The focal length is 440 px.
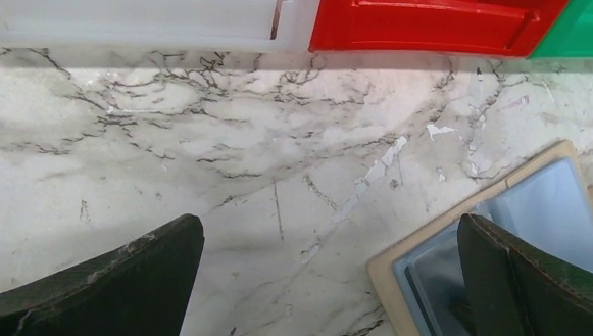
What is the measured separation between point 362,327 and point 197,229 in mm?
129

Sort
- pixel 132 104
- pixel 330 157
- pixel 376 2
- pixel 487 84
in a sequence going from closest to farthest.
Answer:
pixel 376 2 < pixel 132 104 < pixel 330 157 < pixel 487 84

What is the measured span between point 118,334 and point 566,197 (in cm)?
25.7

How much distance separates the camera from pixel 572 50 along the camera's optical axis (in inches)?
8.69

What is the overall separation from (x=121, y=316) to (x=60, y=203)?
0.373 feet

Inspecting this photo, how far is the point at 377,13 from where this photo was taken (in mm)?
182

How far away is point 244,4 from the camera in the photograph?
169 mm

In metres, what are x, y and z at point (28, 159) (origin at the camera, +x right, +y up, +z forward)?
(-0.107, 0.003, 0.192)

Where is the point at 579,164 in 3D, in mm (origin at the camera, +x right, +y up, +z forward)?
(186, 2, 268)

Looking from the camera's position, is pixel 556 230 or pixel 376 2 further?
pixel 556 230

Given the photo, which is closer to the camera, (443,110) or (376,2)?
(376,2)

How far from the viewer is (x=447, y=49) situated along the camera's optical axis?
206mm

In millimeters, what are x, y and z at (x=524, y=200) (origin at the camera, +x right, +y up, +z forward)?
(138, -20, 252)

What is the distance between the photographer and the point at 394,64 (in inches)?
9.15

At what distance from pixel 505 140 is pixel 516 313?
0.185 metres

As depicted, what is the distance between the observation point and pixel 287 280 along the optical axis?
0.223 metres

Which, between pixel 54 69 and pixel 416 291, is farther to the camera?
pixel 416 291

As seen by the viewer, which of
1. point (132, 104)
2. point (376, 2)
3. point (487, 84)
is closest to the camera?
point (376, 2)

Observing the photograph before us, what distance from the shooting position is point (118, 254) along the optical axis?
110 mm

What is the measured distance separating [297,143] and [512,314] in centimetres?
14.2

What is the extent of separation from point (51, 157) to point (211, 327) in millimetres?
102

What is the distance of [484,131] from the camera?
0.250 m

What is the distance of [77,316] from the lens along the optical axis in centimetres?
8.5
